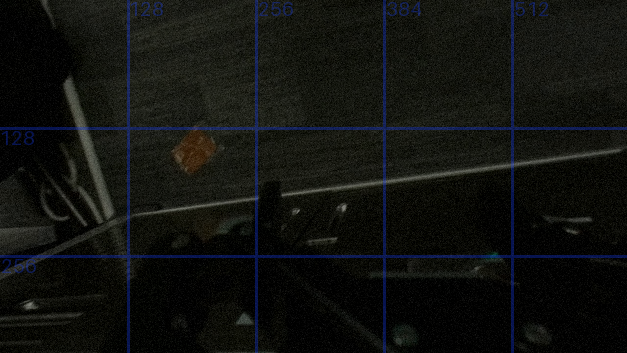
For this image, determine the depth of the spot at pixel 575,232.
around 11.4 centimetres
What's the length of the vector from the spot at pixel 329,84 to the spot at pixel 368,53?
around 12.9 centimetres
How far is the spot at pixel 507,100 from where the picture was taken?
around 87.2 centimetres
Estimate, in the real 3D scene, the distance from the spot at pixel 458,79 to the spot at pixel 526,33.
around 17.5 centimetres
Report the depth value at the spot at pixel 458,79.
around 89.2 centimetres
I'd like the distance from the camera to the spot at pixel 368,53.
around 93.3 centimetres
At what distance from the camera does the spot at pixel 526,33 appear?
around 83.8 centimetres
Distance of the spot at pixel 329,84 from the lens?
around 97.4 centimetres
